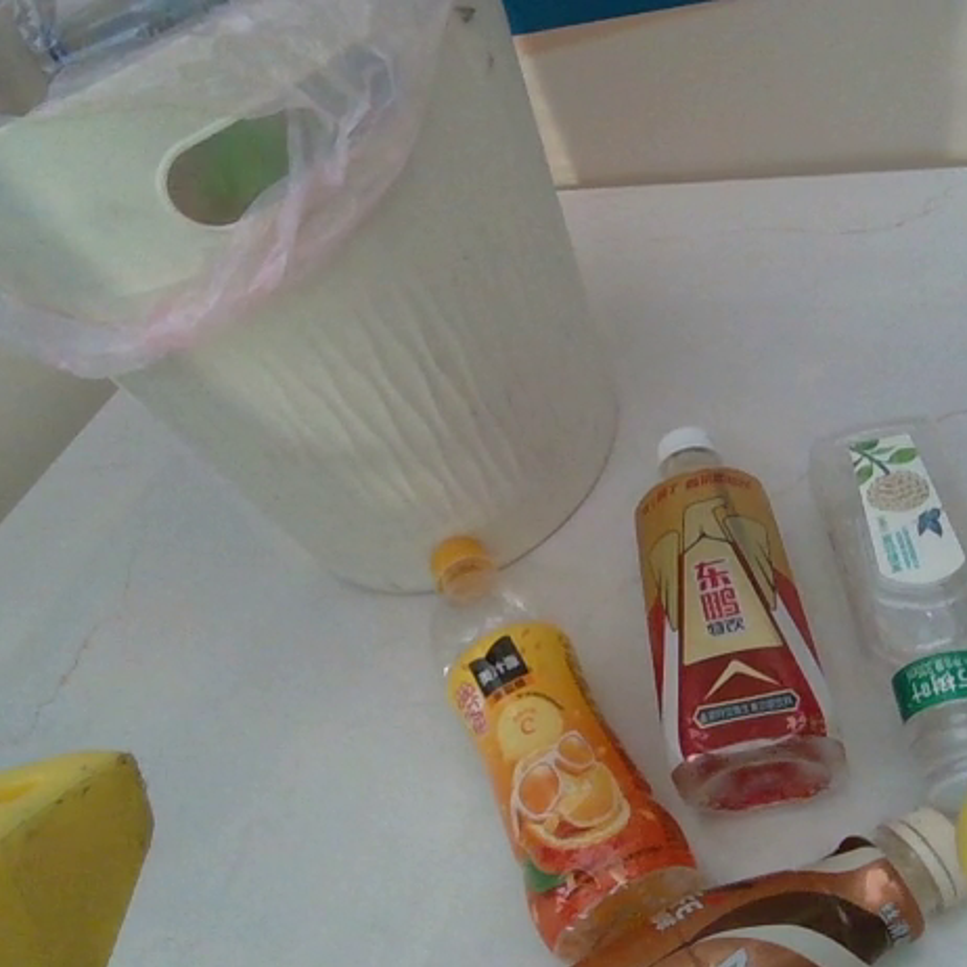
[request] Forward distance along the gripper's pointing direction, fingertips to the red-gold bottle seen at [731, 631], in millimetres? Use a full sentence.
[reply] The approach depth from the fingertips to the red-gold bottle seen at [731, 631] is about 197 mm.
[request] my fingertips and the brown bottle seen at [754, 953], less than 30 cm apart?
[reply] yep
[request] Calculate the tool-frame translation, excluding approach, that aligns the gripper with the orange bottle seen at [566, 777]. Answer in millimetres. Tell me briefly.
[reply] You'd move 7 mm right and 162 mm down.
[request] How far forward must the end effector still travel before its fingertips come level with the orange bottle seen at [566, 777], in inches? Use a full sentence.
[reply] Along where the gripper points, the separation between its tips and the orange bottle seen at [566, 777] is 6 in.
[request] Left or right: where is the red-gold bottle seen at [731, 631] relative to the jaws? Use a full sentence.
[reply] In the photo, the red-gold bottle seen at [731, 631] is found to the right of the gripper.
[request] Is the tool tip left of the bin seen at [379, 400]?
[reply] nope
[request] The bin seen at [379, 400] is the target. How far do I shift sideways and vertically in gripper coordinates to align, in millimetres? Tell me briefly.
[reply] Go 71 mm left and 46 mm down.
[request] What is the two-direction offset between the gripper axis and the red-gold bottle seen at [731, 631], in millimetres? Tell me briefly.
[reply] Shift 72 mm right and 118 mm down.
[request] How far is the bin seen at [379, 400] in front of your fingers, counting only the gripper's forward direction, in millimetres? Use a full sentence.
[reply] Moving straight along its axis, the tool tip reaches the level of the bin seen at [379, 400] after 260 mm.
